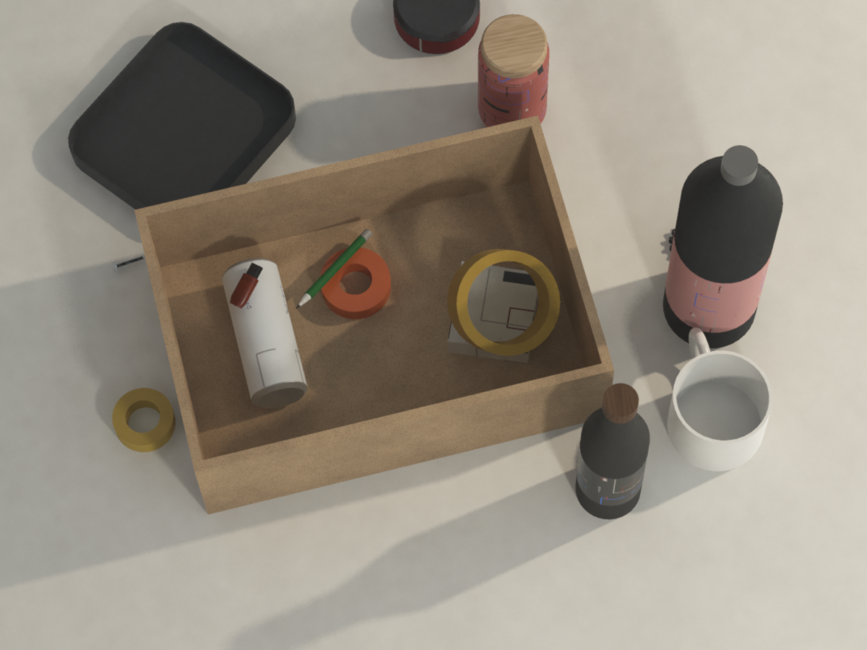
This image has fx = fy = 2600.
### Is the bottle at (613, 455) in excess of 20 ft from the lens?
no

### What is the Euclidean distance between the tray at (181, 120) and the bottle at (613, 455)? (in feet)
2

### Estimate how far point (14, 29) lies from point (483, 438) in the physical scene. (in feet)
2

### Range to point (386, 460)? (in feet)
8

